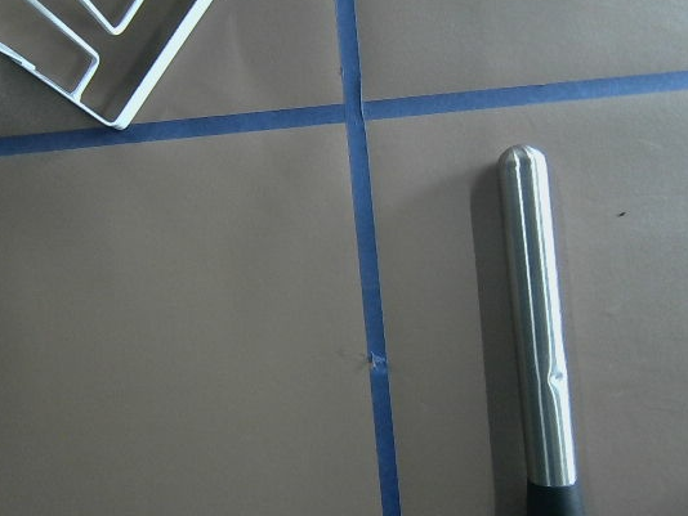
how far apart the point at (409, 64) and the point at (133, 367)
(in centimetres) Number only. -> 21.8
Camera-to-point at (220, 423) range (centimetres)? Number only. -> 32.1
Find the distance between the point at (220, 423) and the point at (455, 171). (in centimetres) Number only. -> 18.5
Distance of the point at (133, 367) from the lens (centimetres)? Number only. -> 31.8
